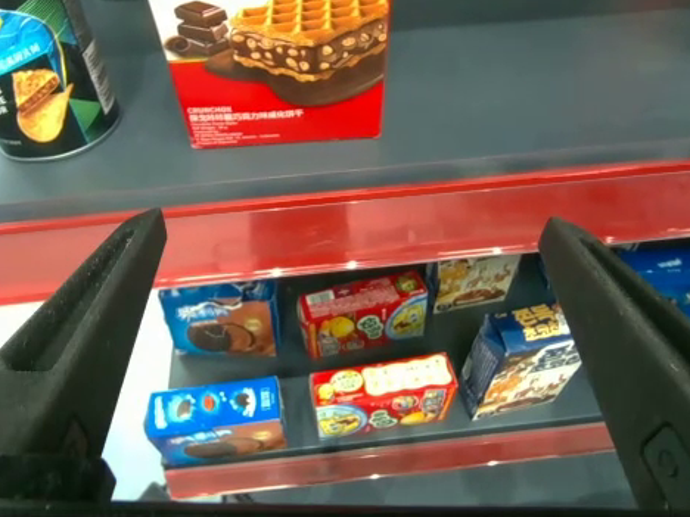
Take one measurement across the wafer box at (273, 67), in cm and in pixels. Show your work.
True span ≈ 9.4 cm
Opposite edges: (170, 67), (385, 67)
Apparent span = 385 - 170 = 215 px
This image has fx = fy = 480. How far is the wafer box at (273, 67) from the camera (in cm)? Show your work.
Depth = focal length × true span / apparent span = 480 × 9.4 / 215 = 21.0 cm
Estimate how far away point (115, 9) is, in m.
0.347
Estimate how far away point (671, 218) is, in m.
0.238
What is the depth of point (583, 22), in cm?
31.1
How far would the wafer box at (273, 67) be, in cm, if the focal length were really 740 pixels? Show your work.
Depth = focal length × true span / apparent span = 740 × 9.4 / 215 = 32.4 cm
